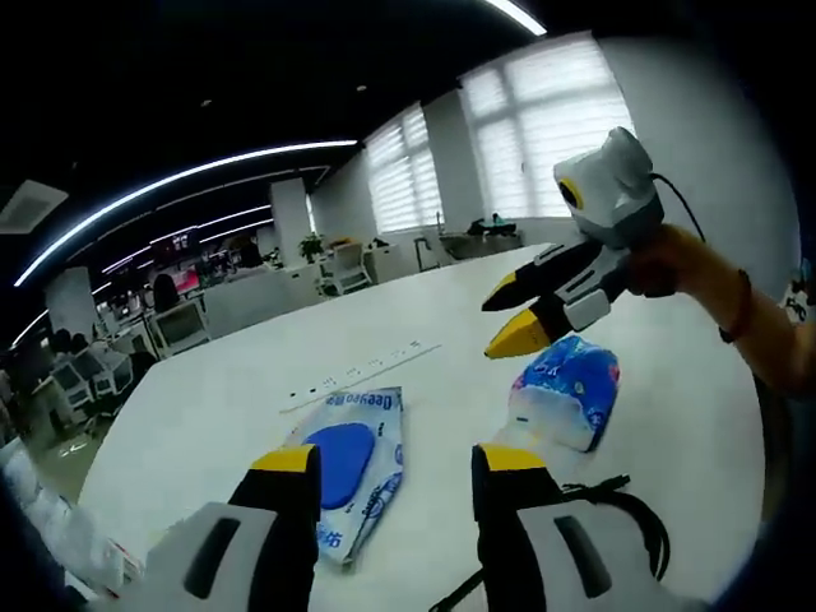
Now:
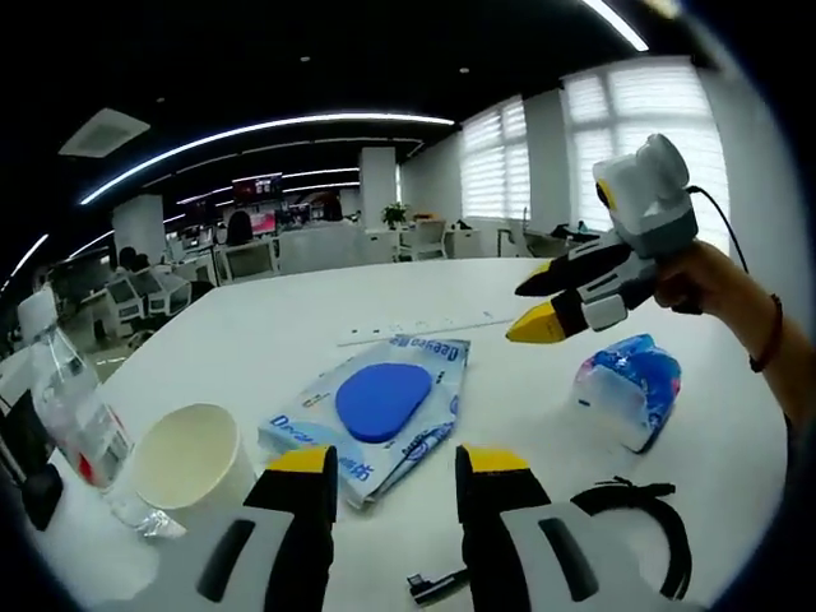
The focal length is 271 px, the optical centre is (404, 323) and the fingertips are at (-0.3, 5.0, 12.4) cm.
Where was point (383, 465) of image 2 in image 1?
[349, 529]
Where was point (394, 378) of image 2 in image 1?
[339, 439]
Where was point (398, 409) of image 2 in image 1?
[350, 471]
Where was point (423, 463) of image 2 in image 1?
[383, 518]
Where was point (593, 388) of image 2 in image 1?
[529, 403]
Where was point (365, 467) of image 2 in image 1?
[334, 534]
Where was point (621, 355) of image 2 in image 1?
[550, 367]
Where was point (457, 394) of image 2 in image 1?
[399, 443]
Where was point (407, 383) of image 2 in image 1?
[352, 442]
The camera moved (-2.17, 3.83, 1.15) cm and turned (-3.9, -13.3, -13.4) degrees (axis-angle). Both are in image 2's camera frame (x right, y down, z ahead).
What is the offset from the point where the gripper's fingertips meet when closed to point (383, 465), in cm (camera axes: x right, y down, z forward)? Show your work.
Match in image 1: (349, 529)
Lens distortion: too large to triangulate
Estimated depth ≈ 16.9 cm
Right of the camera ≈ -1.5 cm
Down from the camera ≈ 9.8 cm
From the fingertips = (right, down, depth) - fingertips = (-1.5, 9.8, 16.9) - (-0.3, 5.0, 12.4) = (-1.2, 4.8, 4.5) cm
Would closing now pinch that exact spot? no
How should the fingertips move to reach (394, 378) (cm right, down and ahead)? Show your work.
Match in image 1: (339, 439)
Lens distortion: too large to triangulate
Estimated depth ≈ 26.6 cm
Right of the camera = (x - centre x) · depth / focal length = (394 - 404) · 26.6 / 271 = -1.0 cm
Down from the camera = (y - centre y) · depth / focal length = (378 - 323) · 26.6 / 271 = 5.4 cm
From the fingertips = (right, down, depth) - fingertips = (-1.0, 5.4, 26.6) - (-0.3, 5.0, 12.4) = (-0.7, 0.4, 14.2) cm
Would closing now pinch that exact spot? no
